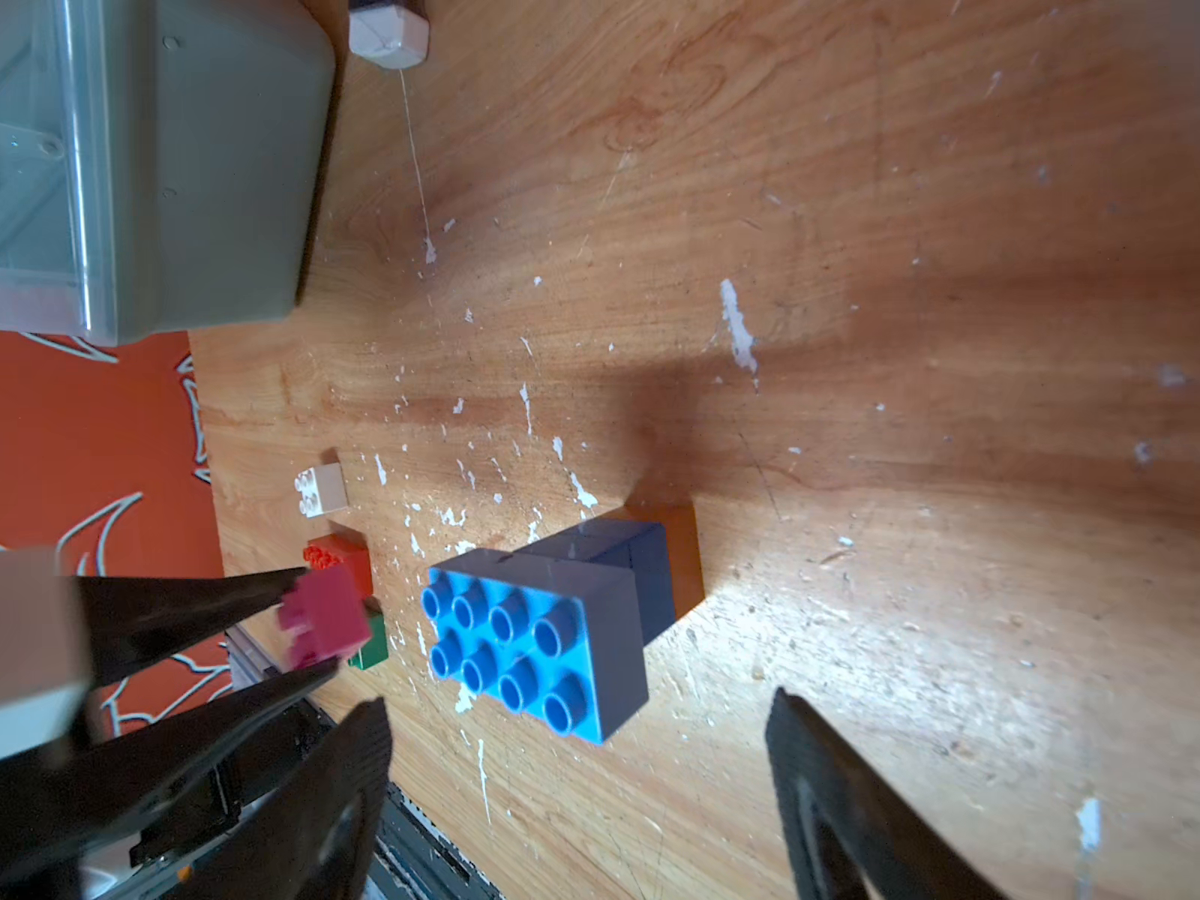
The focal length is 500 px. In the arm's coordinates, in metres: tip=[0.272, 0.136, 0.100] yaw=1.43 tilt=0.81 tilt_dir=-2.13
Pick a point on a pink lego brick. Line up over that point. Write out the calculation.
Pink lego brick: at (321, 610)
Going straight down, the gripper lands at: (779, 576)
Offset right in the image ~ -0.137 m
Offset up in the image ~ -0.028 m
Image right, in the arm's axes = (cos(yaw), sin(yaw)) = (cos(1.43), sin(1.43)) = (0.140, 0.990)
Image up, in the arm's axes = (-sin(yaw), cos(yaw)) = (-0.990, 0.140)
Move = offset right * image right + offset up * image up = -0.137 * (0.140, 0.990) + (-0.028) * (-0.990, 0.140) = (0.009, -0.140) m
New position = tip + move = (0.272, 0.136) + (0.009, -0.140) = (0.281, -0.004) m
Length of the move = sqrt(0.009**2 + (-0.140)**2) = 0.140 m
Lined up before the move (within 0.02 m)? 0.140 >= 0.02, so no
